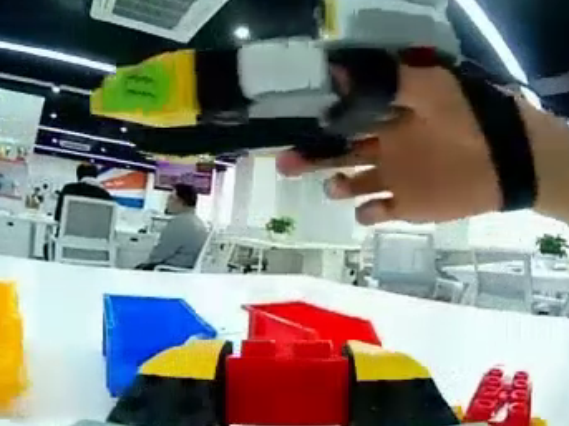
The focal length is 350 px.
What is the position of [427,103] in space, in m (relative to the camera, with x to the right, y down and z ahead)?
(0.068, -0.050, 0.150)

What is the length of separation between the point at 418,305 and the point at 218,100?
0.955 metres

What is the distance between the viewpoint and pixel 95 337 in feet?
1.411

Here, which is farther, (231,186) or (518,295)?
(231,186)

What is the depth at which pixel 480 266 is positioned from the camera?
2.008 m

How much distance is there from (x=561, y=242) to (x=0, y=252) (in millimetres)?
4935

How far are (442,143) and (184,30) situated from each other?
9.719 feet

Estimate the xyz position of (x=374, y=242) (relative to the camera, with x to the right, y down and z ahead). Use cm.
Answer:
(61.4, 21.0, 235.4)

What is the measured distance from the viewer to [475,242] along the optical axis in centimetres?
432.7

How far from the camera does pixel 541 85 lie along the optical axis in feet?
10.029

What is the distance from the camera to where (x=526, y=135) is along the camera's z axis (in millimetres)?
145

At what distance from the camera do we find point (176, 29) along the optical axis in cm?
253.1

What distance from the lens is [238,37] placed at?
10.381 feet

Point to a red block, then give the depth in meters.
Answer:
(286,382), 0.090 meters

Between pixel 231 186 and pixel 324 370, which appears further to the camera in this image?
pixel 231 186

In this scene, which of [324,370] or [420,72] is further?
[420,72]

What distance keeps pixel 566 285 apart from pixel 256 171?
4910 mm

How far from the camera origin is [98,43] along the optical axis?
3.106 m
